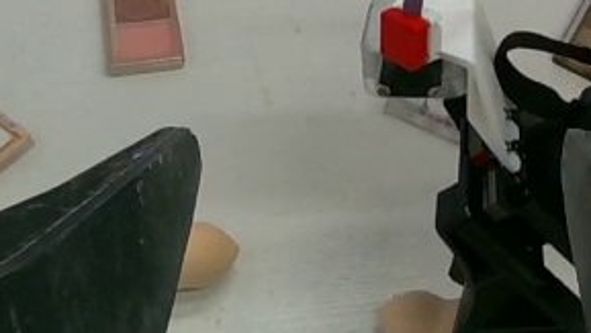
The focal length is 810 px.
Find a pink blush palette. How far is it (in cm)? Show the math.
Location: (142, 23)
Endpoints: (102, 13), (175, 6)
Apparent size = sqrt((175 - 102)^2 + (13 - 6)^2) = 73 px
Real size: about 4.6 cm
Depth = focal length * real size / apparent size = 810 * 4.6 / 73 = 51.0 cm
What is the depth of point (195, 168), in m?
0.153
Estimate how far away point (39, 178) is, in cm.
44.1
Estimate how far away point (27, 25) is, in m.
0.506
